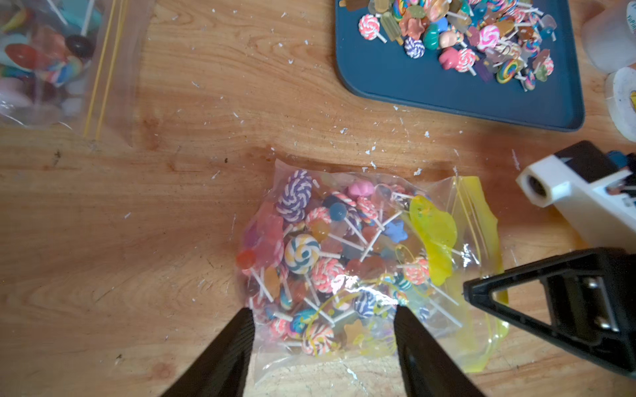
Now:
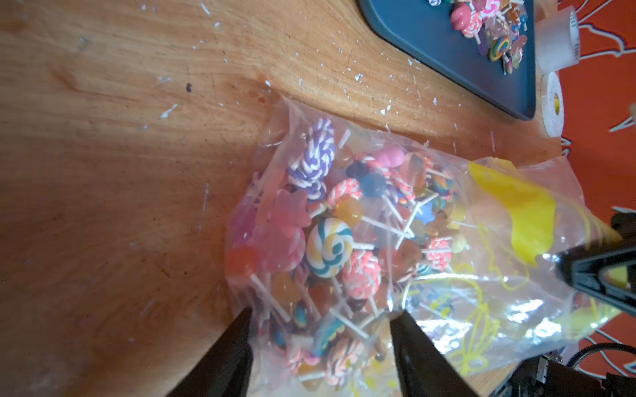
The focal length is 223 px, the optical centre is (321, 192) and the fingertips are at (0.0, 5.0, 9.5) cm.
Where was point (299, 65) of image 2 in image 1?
[295, 132]
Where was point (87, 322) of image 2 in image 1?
[175, 286]
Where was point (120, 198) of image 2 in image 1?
[191, 222]
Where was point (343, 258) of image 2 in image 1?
[310, 261]
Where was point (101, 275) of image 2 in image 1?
[181, 263]
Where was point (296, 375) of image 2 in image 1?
[281, 342]
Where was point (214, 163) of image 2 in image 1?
[239, 201]
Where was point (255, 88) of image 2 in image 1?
[264, 153]
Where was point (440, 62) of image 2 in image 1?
[423, 103]
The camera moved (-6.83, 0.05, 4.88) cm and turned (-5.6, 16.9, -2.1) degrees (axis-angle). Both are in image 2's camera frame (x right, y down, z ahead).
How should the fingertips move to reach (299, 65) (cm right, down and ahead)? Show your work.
Match in image 1: (295, 132)
Lens distortion: small
Corrected for the turn = (295, 132) rotated by (5.6, -16.9, 2.1) degrees = (225, 99)
Shift in x = 225 - 299 = -74 px
Pixels from centre = 225 - 321 = -96 px
Depth = (focal length · move right - pixels from centre · move ahead) / shift = (223 · (-6.83) - (-96) · 4.88) / (-74) = (-1523.09 - (-468.48)) / (-74) = -1054.61 / (-74) = 14.3 cm
Right of the camera ≈ -1.4 cm
Down from the camera ≈ -7.7 cm
From the fingertips = (right, down, depth) - fingertips = (-1.4, -7.7, 14.3) - (0.0, 5.0, 9.5) = (-1.4, -12.7, 4.8) cm
If I closed now, would that point be between the fingertips? no
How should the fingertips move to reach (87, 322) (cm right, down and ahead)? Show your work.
Match in image 1: (175, 286)
Lens distortion: small
Corrected for the turn = (175, 286) rotated by (5.6, -16.9, 2.1) degrees = (60, 277)
Shift in y = 277 - 322 = -45 px
Pixels from centre = 277 - 192 = 85 px
Depth = (focal length · move down - pixels from centre · move ahead) / shift = (223 · 0.05 - 85 · 4.88) / (-45) = (11.15 - 414.8) / (-45) = -403.65 / (-45) = 9.0 cm
Right of the camera ≈ -9.5 cm
Down from the camera ≈ 4.9 cm
From the fingertips = (right, down, depth) - fingertips = (-9.5, 4.9, 9.0) - (0.0, 5.0, 9.5) = (-9.5, -0.1, -0.5) cm
If I closed now, would that point be between the fingertips? no
